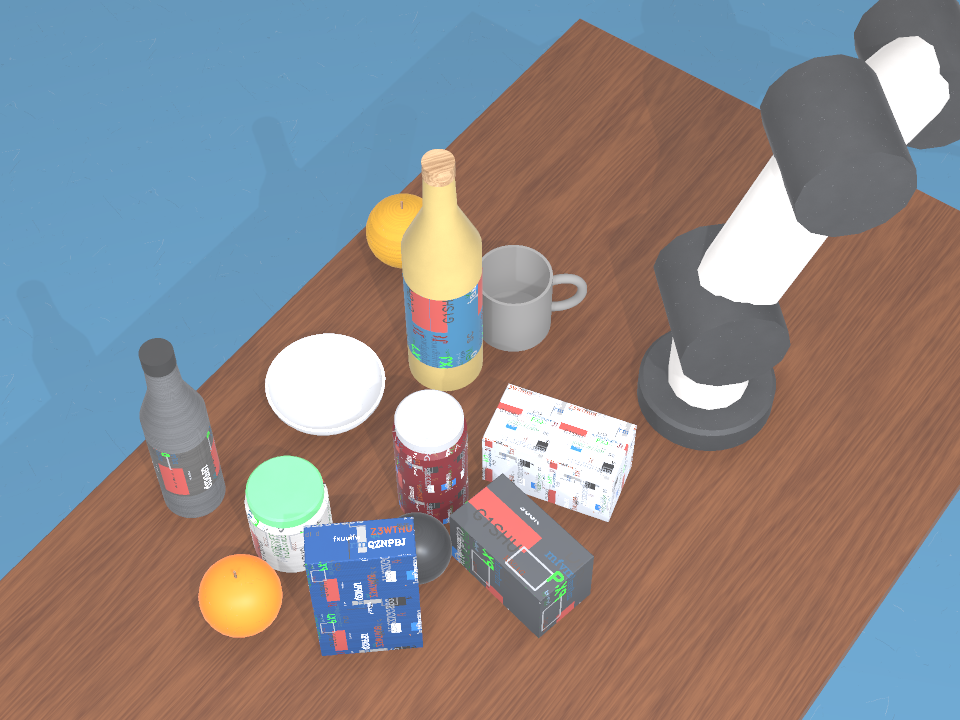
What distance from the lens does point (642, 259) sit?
179.6 centimetres

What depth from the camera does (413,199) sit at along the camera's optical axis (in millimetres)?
1755

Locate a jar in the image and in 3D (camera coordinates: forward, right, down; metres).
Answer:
(431, 454), at (1.504, -0.043, 0.085)

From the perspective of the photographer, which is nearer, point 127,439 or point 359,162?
point 127,439

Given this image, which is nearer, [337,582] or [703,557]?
[337,582]

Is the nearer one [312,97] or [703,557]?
[703,557]

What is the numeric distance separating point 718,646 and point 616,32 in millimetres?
1738

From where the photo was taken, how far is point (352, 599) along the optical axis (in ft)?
4.739

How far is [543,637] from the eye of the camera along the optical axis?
1538 millimetres

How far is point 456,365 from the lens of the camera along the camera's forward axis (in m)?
1.664

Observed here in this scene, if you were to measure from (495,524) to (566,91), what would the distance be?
0.628 metres

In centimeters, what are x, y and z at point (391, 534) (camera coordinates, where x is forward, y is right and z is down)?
(140.3, -7.4, 14.6)

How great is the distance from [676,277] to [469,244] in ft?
0.635

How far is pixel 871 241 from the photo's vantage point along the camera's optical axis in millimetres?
1808

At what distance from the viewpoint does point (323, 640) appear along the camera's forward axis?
1.502 m

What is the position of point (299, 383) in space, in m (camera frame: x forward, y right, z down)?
(1.698, -0.183, 0.024)

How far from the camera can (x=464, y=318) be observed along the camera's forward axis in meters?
1.608

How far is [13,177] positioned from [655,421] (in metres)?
1.580
